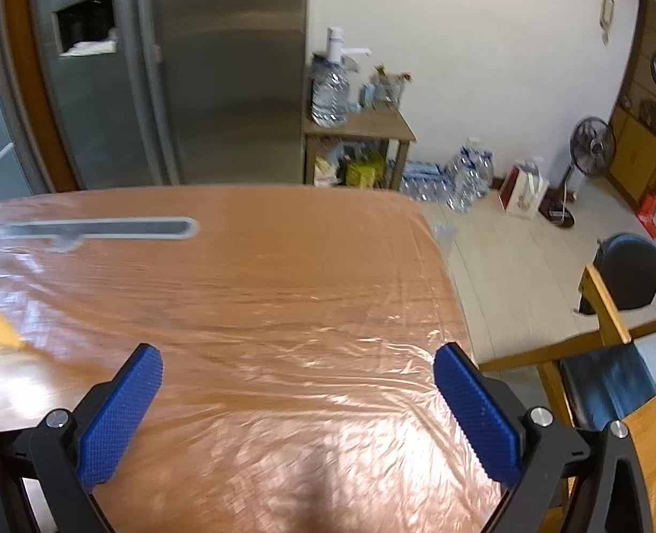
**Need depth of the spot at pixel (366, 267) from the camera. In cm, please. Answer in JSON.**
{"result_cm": 25}

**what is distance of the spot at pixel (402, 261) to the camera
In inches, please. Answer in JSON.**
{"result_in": 10}

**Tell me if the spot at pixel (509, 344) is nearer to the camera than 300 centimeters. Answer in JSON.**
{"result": true}

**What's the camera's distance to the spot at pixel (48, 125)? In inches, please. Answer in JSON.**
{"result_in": 32}

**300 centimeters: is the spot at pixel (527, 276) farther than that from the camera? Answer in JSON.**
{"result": false}

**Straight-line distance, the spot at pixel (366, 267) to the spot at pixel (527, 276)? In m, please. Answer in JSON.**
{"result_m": 1.53}

